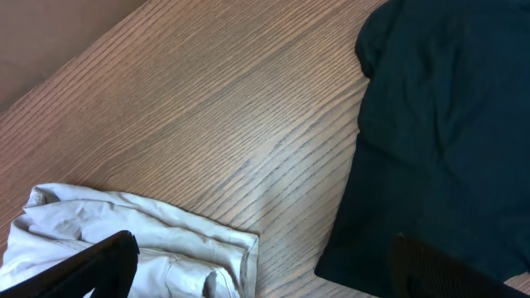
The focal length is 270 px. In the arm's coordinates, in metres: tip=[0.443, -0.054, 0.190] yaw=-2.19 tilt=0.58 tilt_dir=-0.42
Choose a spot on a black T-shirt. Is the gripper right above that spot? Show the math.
Black T-shirt: pixel (439, 185)
Spot straight below the gripper: (287, 205)
Offset right in the image ≈ 0.149 m
Offset up in the image ≈ 0.022 m
Image right, in the arm's axes = (cos(yaw), sin(yaw)) = (cos(-2.19), sin(-2.19)) = (-0.580, -0.814)
Image up, in the arm's axes = (-sin(yaw), cos(yaw)) = (0.814, -0.580)
Move = offset right × image right + offset up × image up = 0.149 × (-0.580, -0.814) + 0.022 × (0.814, -0.580) = (-0.069, -0.134) m
New position = tip + move = (0.443, -0.054) + (-0.069, -0.134) = (0.374, -0.188) m
Length of the move = √((-0.069)² + (-0.134)²) = 0.151 m
Lined up (within 0.02 m)? 0.151 ≥ 0.02, so no
